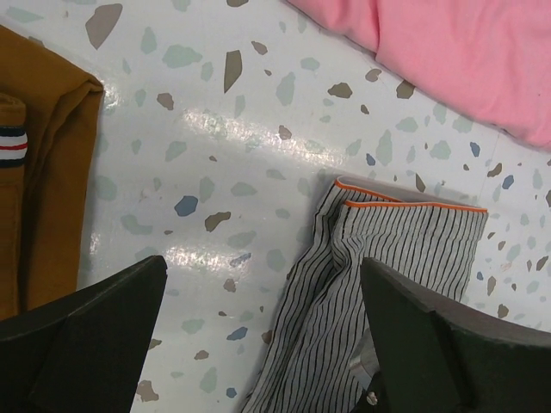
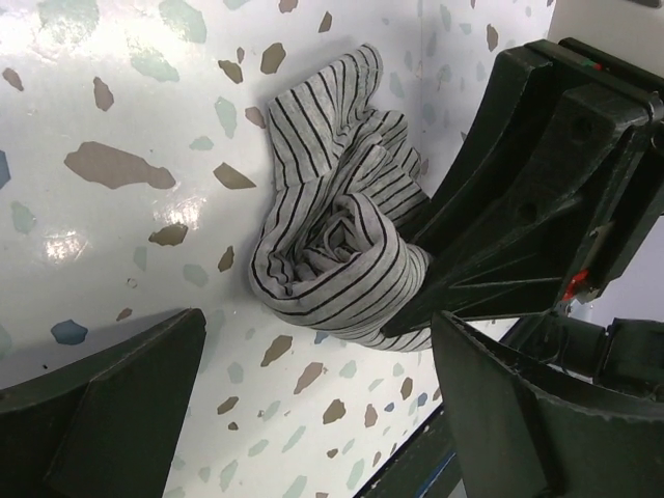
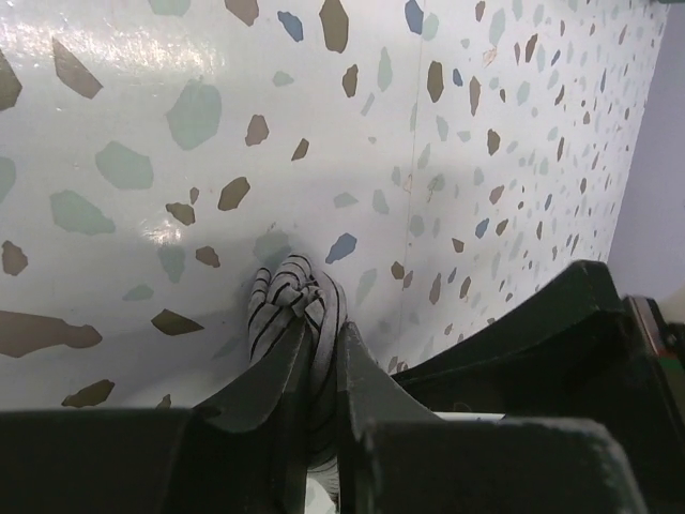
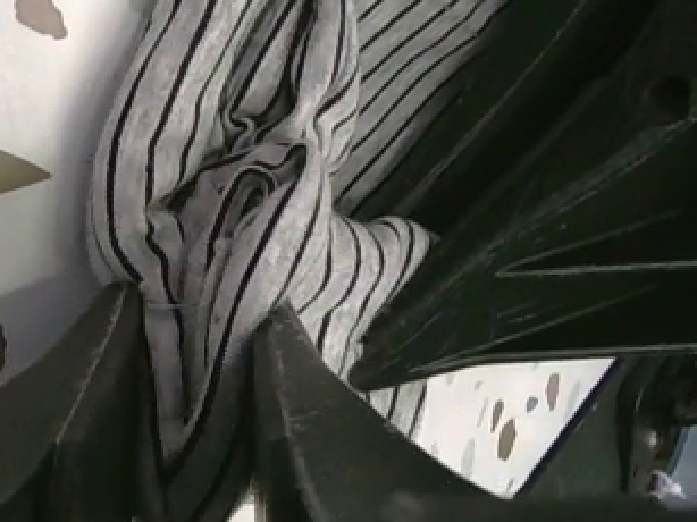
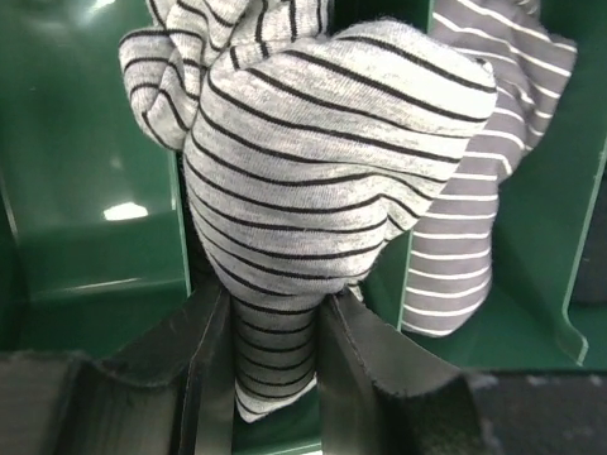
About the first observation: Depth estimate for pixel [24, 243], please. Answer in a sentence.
Along the camera's viewing axis, pixel [24, 243] is 170 millimeters out.
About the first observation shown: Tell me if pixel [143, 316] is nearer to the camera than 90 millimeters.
nope
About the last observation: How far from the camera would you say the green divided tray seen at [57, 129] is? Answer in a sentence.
The camera sees the green divided tray seen at [57, 129] at a depth of 160 millimeters.
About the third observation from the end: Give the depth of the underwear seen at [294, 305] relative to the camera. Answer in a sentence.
The depth of the underwear seen at [294, 305] is 141 millimeters.
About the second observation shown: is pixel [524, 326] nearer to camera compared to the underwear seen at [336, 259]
nope
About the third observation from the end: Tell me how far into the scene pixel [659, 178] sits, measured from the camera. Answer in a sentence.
The image puts pixel [659, 178] at a depth of 581 millimeters.
